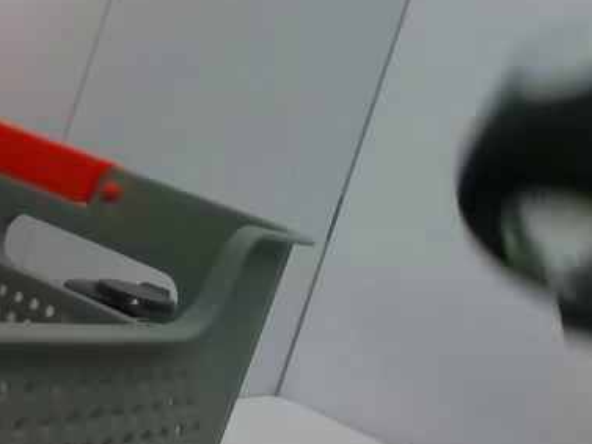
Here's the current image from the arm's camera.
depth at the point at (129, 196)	44 centimeters
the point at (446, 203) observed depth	88 centimeters
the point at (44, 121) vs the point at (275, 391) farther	The point at (275, 391)
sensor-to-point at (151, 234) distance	43 centimeters
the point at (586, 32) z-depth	84 centimeters
